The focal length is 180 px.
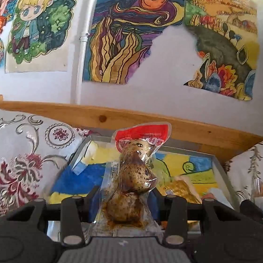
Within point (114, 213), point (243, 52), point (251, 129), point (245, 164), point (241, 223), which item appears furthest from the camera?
point (251, 129)

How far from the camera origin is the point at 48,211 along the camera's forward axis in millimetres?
82

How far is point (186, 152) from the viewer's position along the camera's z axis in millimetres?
452

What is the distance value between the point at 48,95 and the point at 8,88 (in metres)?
0.180

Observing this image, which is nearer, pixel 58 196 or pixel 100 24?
pixel 58 196

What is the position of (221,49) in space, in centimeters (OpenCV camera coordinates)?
(26.7, -25.0, 42.6)

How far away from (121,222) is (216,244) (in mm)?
82

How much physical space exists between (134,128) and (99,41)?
15.10 inches

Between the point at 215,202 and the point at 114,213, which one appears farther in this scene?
the point at 114,213

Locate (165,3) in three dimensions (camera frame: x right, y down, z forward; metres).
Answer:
(0.104, -0.380, 0.401)

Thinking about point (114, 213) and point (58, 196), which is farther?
point (58, 196)

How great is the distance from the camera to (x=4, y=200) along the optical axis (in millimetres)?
226

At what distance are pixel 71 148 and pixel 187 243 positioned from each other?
1.139 ft

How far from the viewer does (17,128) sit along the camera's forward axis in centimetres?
31.5

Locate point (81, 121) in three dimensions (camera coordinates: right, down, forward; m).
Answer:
(-0.131, -0.028, 0.447)

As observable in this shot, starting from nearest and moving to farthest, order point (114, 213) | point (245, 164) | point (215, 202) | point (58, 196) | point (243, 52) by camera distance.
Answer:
point (215, 202) → point (114, 213) → point (58, 196) → point (245, 164) → point (243, 52)

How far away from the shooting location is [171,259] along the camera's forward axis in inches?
1.79

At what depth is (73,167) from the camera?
0.347 m

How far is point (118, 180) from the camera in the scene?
139 mm

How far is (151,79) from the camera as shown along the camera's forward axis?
473 mm

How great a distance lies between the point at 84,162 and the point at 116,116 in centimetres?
14.1

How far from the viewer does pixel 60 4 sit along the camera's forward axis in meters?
0.411

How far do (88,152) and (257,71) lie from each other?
0.572 meters
